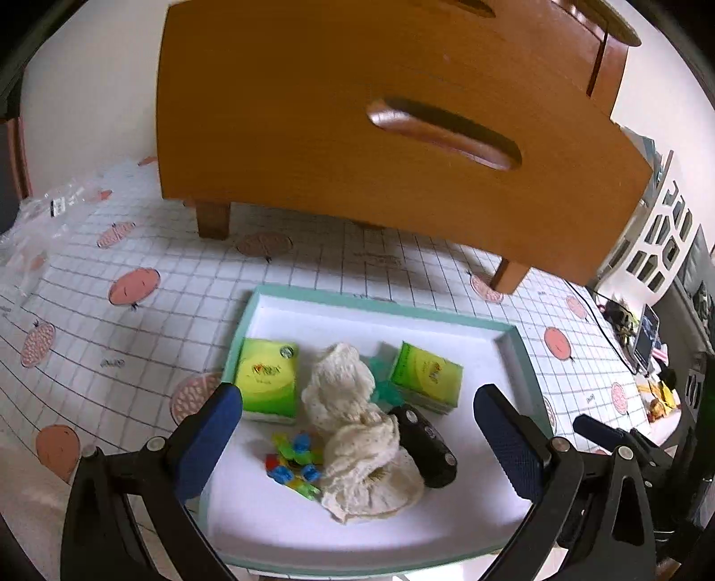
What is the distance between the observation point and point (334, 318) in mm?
289

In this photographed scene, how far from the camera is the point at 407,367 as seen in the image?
237 millimetres

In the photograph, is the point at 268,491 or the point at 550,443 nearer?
the point at 550,443

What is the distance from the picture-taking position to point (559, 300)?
0.448 m

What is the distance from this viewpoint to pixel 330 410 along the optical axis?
0.181m

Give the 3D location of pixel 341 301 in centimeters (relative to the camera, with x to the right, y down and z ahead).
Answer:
(-1.5, -0.6, 27.9)

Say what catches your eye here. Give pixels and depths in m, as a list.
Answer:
- counter [133,322]: 0.225 m
- tray [518,352]: 0.290 m
- drawer [339,133]: 0.136 m
- crumpled cream cloth [357,442]: 0.152 m
- black toy car [425,439]: 0.186 m

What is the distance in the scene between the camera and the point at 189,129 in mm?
124

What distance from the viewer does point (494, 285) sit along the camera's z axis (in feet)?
1.315

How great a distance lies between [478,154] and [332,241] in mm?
274

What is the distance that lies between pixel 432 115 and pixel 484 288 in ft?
1.070

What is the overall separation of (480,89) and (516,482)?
0.191 m

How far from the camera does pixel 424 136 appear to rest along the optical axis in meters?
0.137

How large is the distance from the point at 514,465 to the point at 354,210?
0.551 ft

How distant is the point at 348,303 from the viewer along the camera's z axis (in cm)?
28.0

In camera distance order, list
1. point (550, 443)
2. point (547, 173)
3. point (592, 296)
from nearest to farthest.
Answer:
point (550, 443)
point (547, 173)
point (592, 296)

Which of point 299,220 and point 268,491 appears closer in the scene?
point 268,491

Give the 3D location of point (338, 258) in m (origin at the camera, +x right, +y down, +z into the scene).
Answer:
(-0.024, -0.065, 0.366)
